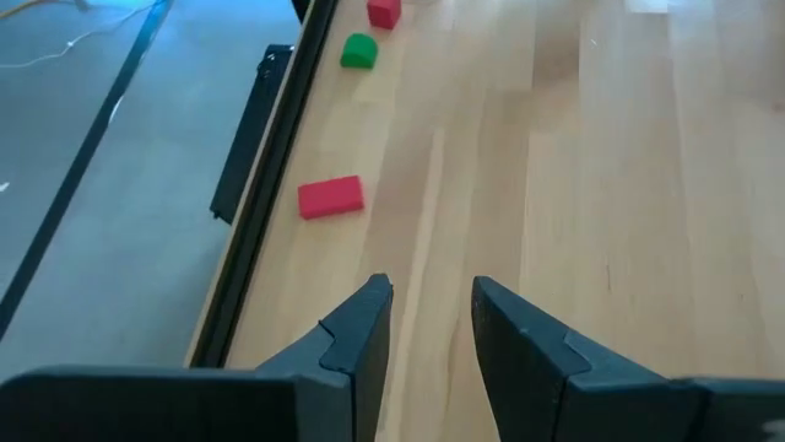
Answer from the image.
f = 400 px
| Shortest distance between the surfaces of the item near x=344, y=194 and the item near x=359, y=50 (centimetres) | 14.5 cm |
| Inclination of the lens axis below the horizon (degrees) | 66 deg |
